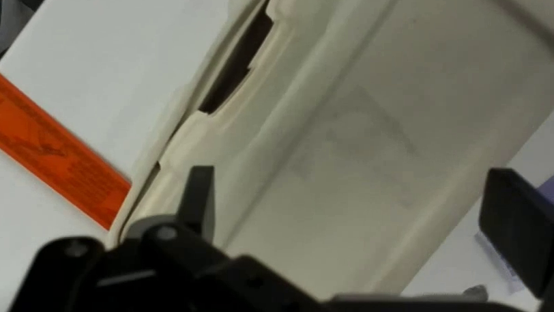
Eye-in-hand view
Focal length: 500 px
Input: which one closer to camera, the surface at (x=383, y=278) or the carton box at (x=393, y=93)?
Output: carton box at (x=393, y=93)
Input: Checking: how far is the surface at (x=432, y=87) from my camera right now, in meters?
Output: 0.194
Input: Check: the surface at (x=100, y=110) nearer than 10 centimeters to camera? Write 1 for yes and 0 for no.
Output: 0
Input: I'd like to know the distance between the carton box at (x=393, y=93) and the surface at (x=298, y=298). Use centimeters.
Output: 12.3
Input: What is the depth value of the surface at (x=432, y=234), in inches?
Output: 8.6
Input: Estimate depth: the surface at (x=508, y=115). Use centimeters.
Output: 20.0
